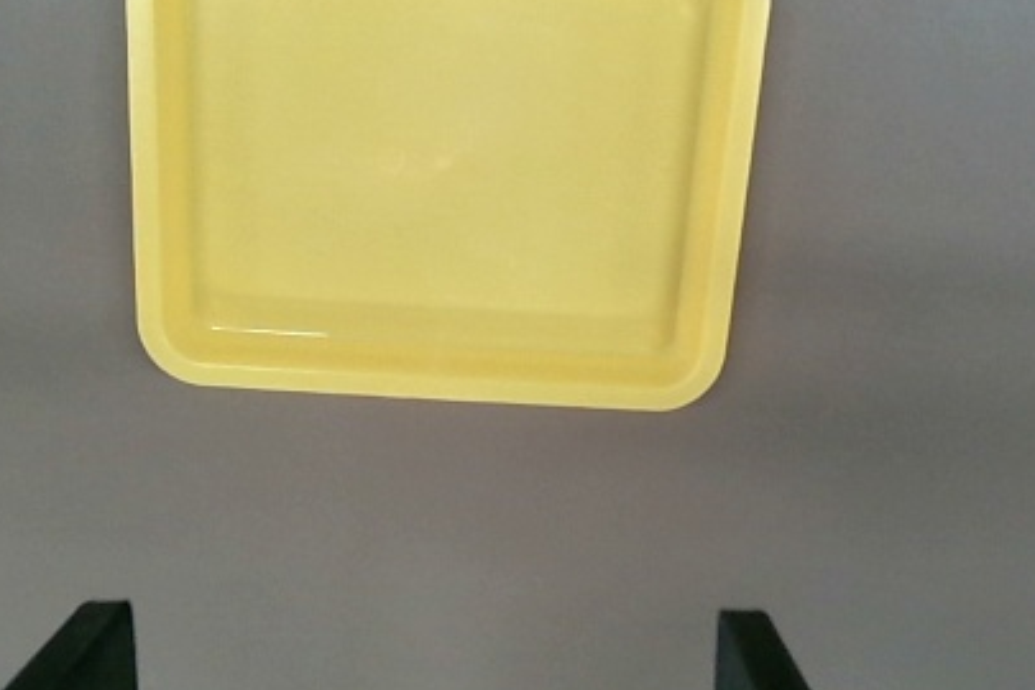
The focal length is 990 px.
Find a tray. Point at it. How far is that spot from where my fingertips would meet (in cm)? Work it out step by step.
Where the fingertips would meet: at (437, 632), depth ~ 16.4 cm
Tray: at (440, 146), depth ~ 55.8 cm
Ahead = object depth - fingertip depth = 55.8 - 16.4 = 39.4 cm
Right of the fingertips ~ -2.4 cm
Down from the fingertips ~ -13.0 cm
Distance = sqrt(ahead**2 + right**2 + down**2) = sqrt(39.4**2 + (-2.4)**2 + (-13.0)**2) = 41.6 cm
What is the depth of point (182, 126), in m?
0.55
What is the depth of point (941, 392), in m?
0.60
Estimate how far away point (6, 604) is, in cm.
63.4
